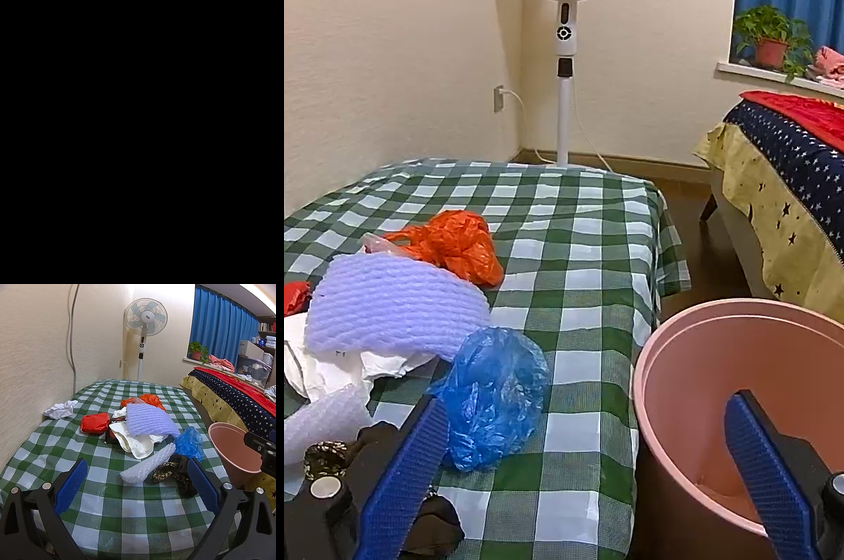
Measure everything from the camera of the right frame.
The camera sees the blue plastic bag at (x=495, y=392) at a depth of 244 millimeters.
From the blue plastic bag at (x=495, y=392) to point (x=549, y=204) it is 355 millimeters.
The distance from the camera to the pink bin at (x=779, y=392) comes out to 405 millimeters.
The distance from the camera to point (x=549, y=204) is 559 millimeters.
